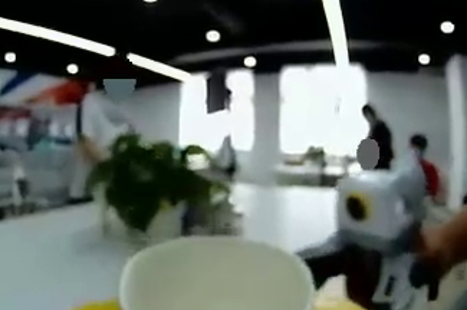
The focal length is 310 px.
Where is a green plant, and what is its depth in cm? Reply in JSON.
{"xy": [145, 177], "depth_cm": 73.0}
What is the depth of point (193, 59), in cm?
525.5
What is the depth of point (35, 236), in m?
0.838
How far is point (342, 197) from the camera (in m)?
0.282
